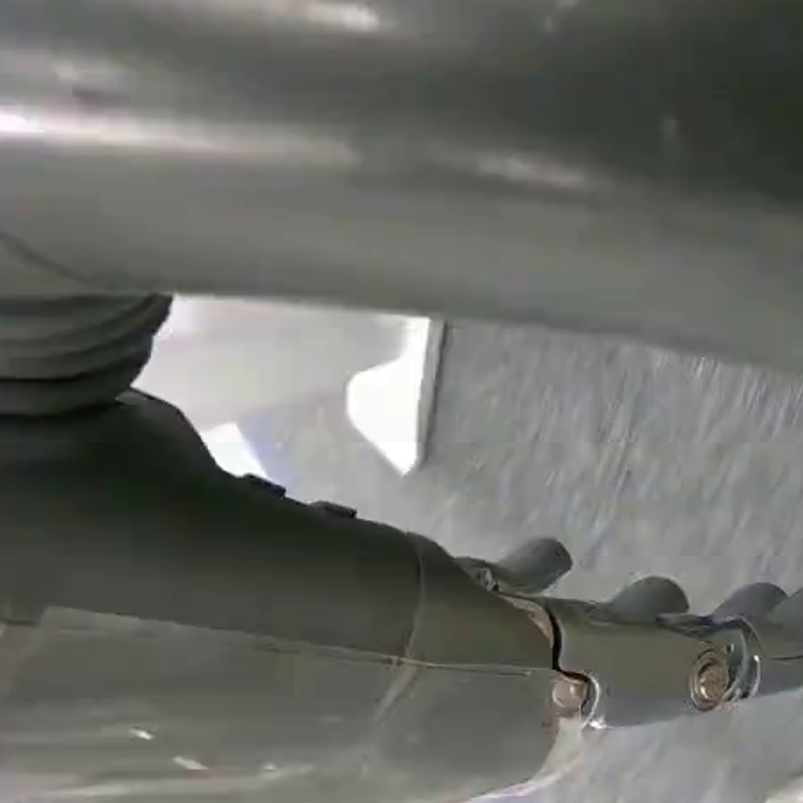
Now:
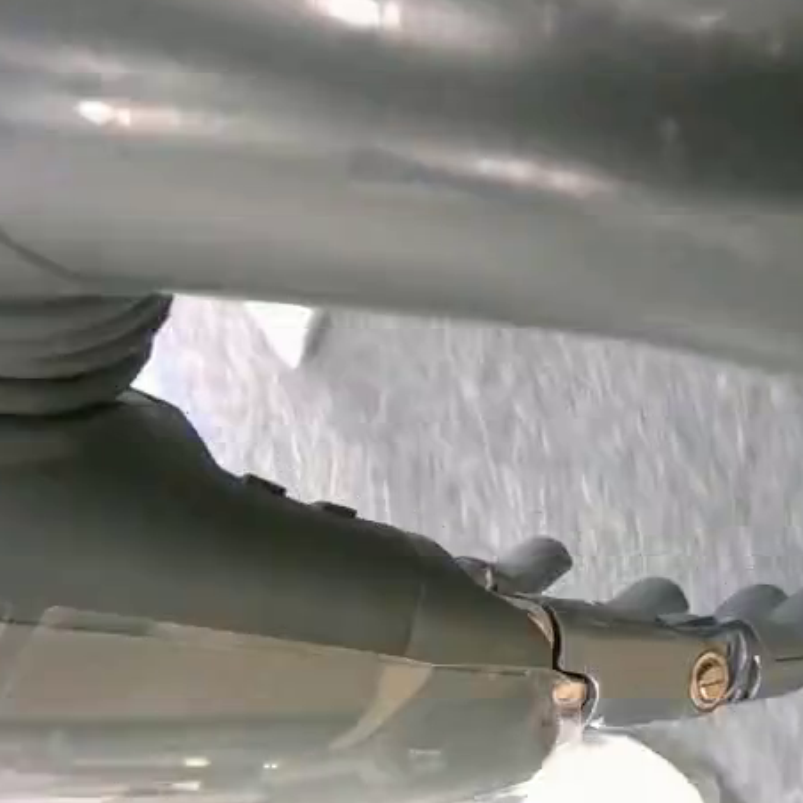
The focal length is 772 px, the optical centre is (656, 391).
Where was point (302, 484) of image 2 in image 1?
hidden
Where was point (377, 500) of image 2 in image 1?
hidden
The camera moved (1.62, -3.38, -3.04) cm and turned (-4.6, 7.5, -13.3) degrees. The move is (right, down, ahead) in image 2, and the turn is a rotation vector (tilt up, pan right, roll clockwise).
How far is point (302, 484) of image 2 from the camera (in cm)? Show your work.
In image 1: hidden, so can't triangulate
Depth by eye ≈ 108.0 cm
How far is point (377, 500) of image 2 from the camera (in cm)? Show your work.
In image 1: hidden, so can't triangulate
Depth by eye ≈ 96.8 cm
